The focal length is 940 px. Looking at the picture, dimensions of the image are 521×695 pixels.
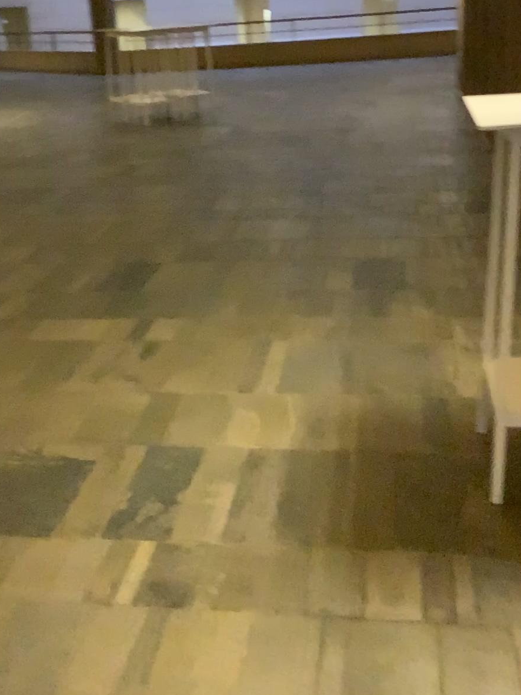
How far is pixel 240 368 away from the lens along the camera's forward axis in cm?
409

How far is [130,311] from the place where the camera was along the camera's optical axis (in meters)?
4.84

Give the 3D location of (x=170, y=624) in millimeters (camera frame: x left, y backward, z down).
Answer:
(235, -2514, 713)

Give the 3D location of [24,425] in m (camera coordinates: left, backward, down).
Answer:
(0.91, -3.66, 0.30)

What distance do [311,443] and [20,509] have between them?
1034 millimetres

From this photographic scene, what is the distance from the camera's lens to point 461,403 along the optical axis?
12.1 ft

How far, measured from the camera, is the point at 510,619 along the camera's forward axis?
2.48 meters

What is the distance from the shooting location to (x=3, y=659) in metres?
2.41

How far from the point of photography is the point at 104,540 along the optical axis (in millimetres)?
2898

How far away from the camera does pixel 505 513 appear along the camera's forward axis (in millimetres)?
2924

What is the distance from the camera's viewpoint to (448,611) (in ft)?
8.27

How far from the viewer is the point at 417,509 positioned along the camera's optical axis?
2974 mm

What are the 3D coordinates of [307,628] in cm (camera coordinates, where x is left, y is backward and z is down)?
(-12, -248, 71)
